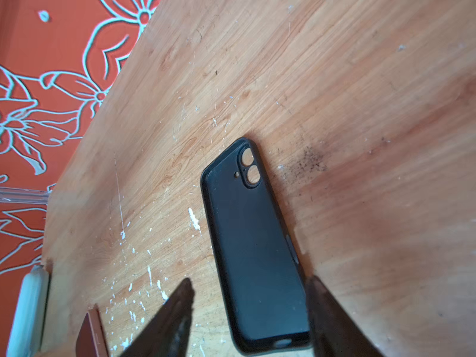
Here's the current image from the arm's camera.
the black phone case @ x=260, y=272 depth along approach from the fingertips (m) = 0.04
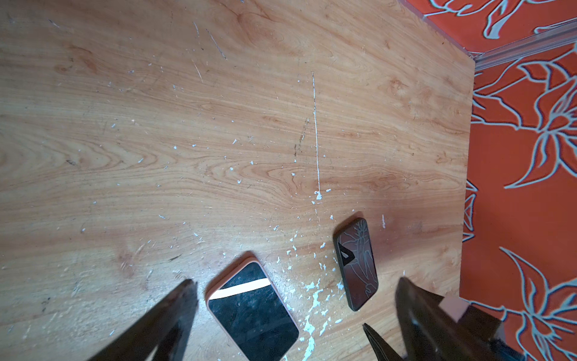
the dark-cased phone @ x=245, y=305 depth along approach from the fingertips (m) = 0.10
